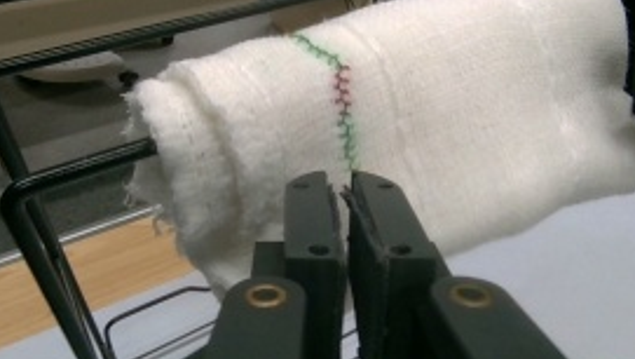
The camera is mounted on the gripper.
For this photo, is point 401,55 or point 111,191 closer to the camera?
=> Point 401,55.
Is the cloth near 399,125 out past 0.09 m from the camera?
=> Yes.
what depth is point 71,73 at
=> ~1.6 m.
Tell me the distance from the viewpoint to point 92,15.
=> ~1.2 m.
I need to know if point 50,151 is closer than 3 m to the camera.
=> Yes.
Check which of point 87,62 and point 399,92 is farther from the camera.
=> Point 87,62.
